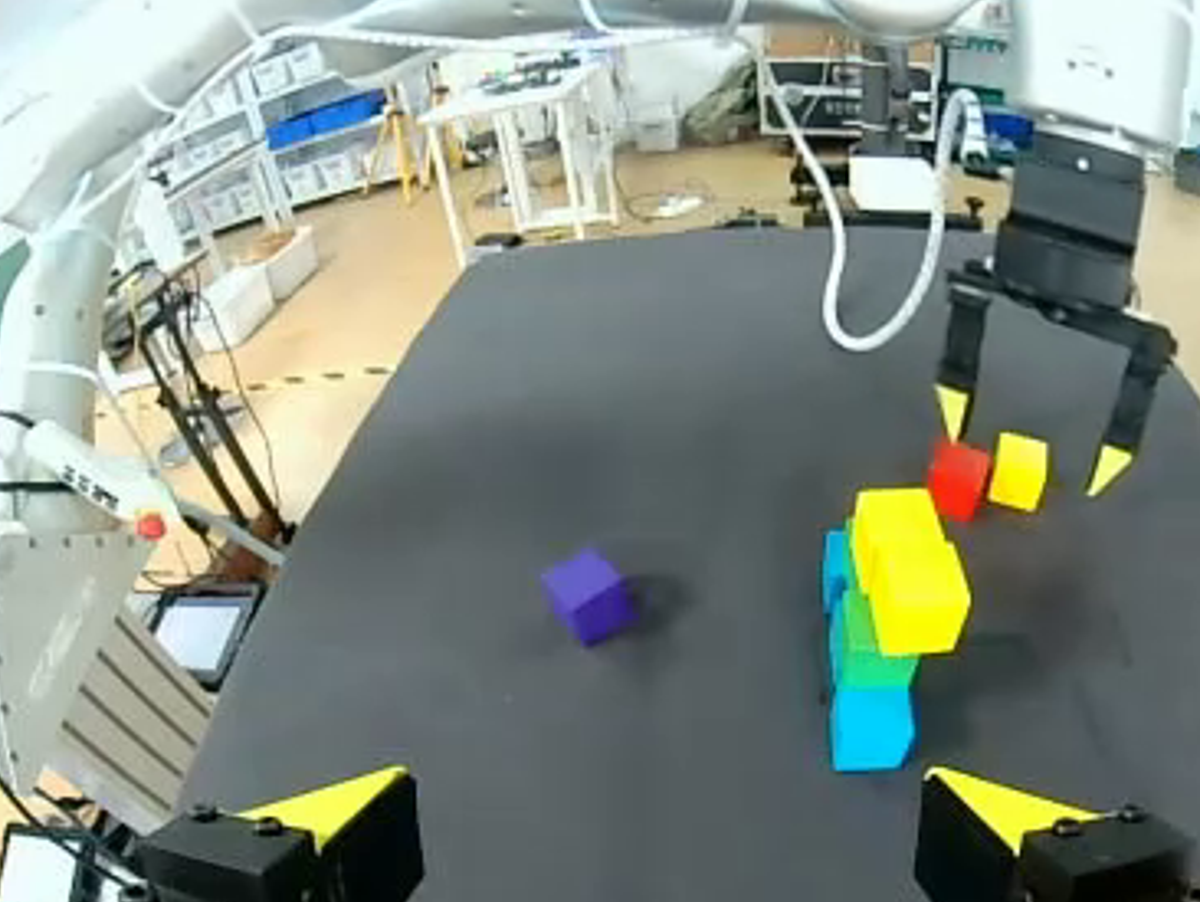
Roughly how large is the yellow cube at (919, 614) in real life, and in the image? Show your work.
True size ≈ 4.1 cm
Edges: (919, 542), (919, 654)
Size in pixels = 654 - 542 = 112 px
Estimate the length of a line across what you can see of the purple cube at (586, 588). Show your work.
True size ≈ 4.3 cm
Edges: (571, 561), (613, 636)
Size in pixels = √((613 - 571)² + (636 - 561)²) = 86 px
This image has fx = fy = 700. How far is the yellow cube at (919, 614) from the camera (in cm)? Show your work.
Depth = focal length × true size / size in pixels = 700 × 4.1 / 112 = 25.6 cm
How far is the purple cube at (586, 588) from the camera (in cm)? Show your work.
Depth = focal length × true size / size in pixels = 700 × 4.3 / 86 = 35.0 cm
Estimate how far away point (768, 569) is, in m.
0.370
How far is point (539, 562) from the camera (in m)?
0.386
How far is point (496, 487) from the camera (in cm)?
43.4
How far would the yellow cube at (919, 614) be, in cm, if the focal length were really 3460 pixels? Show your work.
Depth = focal length × true size / size in pixels = 3460 × 4.1 / 112 = 126.7 cm
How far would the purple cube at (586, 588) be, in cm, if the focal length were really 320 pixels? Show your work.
Depth = focal length × true size / size in pixels = 320 × 4.3 / 86 = 16.0 cm
